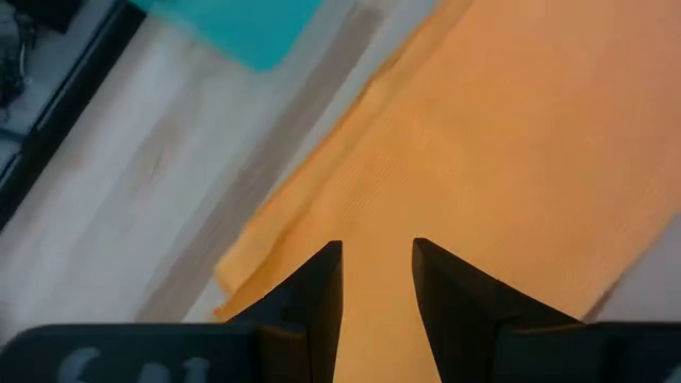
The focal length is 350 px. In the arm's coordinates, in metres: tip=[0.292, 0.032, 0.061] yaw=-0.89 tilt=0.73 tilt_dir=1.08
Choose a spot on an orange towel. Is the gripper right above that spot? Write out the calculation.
Orange towel: pixel (500, 153)
Going straight down, the gripper lands at: (413, 274)
Offset right in the picture: about 0.049 m
Offset up in the picture: about 0.059 m
Picture right, in the arm's axes = (cos(yaw), sin(yaw)) = (cos(-0.89), sin(-0.89)) = (0.629, -0.777)
Picture up, in the arm's axes = (-sin(yaw), cos(yaw)) = (0.777, 0.629)
Move = offset right * picture right + offset up * picture up = 0.049 * (0.629, -0.777) + 0.059 * (0.777, 0.629) = (0.077, -0.001) m
New position = tip + move = (0.292, 0.032) + (0.077, -0.001) = (0.369, 0.031) m
Length of the move = sqrt(0.077^2 + (-0.001)^2) = 0.077 m
Lined up (within 0.02 m)? 0.077 >= 0.02, so no
